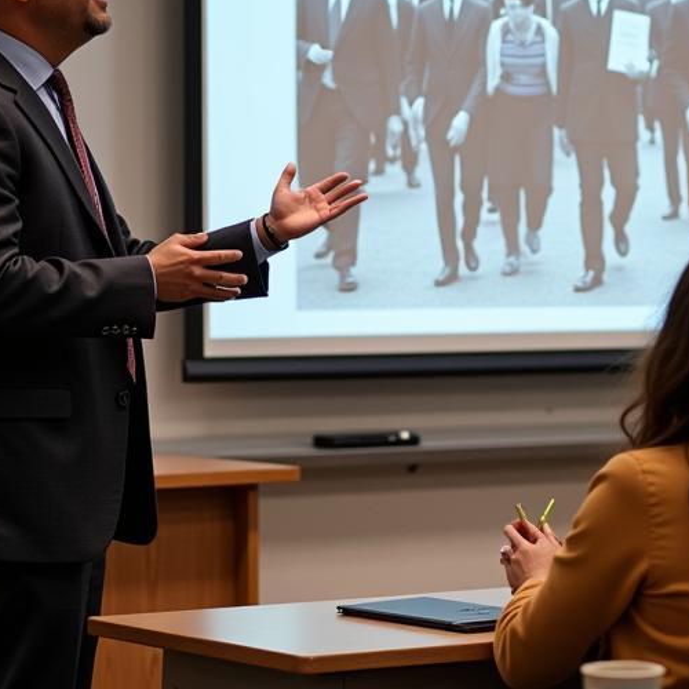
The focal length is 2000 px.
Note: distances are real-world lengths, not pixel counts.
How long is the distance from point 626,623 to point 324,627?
53 cm

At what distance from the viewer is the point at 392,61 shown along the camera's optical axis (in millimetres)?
5026

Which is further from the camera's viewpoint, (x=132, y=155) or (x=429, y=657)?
(x=132, y=155)

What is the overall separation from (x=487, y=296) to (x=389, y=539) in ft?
2.22

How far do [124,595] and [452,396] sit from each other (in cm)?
124

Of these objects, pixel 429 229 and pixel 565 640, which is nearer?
pixel 565 640

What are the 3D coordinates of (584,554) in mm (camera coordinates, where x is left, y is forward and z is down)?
(-271, 2245, 237)

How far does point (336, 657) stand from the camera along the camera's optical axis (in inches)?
96.1

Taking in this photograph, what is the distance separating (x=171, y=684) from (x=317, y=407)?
7.50ft

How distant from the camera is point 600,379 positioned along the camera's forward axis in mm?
5334

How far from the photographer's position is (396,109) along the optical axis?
16.5ft

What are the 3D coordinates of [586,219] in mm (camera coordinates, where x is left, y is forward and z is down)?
(-643, 5290, -332)

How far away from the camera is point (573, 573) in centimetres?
226

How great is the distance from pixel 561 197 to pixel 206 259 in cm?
235

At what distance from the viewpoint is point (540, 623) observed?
231 cm

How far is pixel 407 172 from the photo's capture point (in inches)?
199

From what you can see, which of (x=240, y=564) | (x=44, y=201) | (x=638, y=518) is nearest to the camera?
(x=638, y=518)

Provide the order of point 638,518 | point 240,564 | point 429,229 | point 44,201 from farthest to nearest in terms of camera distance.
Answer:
point 429,229 > point 240,564 > point 44,201 > point 638,518

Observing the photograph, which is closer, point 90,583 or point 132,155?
point 90,583

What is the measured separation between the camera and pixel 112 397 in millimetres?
3068

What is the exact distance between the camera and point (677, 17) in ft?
17.7

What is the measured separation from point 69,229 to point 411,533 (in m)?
2.19

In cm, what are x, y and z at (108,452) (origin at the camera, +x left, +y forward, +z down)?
(36, 304, 16)
